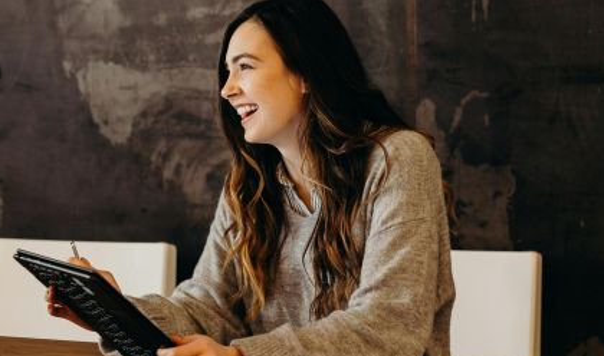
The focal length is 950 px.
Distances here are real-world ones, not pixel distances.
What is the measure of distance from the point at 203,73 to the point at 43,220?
71 cm

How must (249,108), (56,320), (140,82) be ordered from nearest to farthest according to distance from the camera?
(249,108), (56,320), (140,82)

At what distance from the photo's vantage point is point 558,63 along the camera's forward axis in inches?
97.8

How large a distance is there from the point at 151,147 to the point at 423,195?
1.44 metres

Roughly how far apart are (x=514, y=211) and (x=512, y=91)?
33 cm

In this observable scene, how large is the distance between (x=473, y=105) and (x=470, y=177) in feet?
0.65

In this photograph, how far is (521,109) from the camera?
8.26ft

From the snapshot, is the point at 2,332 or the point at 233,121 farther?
the point at 2,332

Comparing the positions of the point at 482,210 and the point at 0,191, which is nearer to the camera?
the point at 482,210

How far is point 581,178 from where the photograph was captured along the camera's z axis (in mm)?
2488

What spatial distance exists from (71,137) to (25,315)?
68 centimetres

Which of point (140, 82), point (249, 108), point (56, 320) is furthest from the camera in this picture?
point (140, 82)

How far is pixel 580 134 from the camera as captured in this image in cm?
248

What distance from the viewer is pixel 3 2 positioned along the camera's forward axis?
3025mm

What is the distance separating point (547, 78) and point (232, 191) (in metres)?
1.04

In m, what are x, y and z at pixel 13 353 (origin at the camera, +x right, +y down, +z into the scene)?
(-0.50, 0.31, 1.66)

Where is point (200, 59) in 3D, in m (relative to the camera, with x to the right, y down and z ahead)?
(-0.30, -0.36, 2.84)

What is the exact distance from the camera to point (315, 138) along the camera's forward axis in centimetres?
180

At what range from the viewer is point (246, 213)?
1.84m

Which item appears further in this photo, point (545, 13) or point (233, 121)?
point (545, 13)

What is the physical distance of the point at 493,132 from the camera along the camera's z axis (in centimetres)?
254

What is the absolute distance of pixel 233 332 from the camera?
1.80 m

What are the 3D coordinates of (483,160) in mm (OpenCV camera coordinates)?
(494, -49, 2557)
